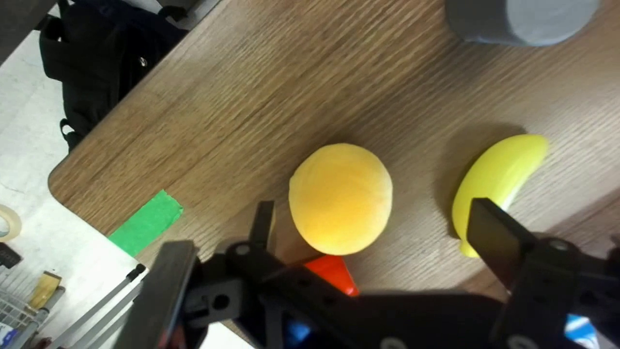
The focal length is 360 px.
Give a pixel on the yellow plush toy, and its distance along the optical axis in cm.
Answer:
(341,198), 20.5 cm

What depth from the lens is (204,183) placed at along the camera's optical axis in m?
0.251

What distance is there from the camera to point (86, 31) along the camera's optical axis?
2.083 ft

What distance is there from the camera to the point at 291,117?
235 millimetres

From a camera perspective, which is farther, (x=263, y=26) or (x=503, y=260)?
(x=263, y=26)

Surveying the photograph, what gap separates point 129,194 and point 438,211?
22.7 centimetres

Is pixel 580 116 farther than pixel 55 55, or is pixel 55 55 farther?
pixel 55 55

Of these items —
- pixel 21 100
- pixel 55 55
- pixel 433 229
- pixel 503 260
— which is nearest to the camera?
pixel 503 260

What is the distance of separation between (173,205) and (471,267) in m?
0.244

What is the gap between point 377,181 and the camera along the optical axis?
0.210m

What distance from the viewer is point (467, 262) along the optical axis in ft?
0.973

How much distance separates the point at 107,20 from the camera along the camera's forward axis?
635mm

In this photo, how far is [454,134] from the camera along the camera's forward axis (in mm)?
248

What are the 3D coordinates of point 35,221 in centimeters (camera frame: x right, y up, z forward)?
(-79.7, -13.2, 102.8)

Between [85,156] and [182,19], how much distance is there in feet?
2.248

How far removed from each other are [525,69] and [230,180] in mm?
211

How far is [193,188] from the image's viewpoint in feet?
0.827

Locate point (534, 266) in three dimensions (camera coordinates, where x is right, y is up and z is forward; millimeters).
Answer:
(60, -24, 96)
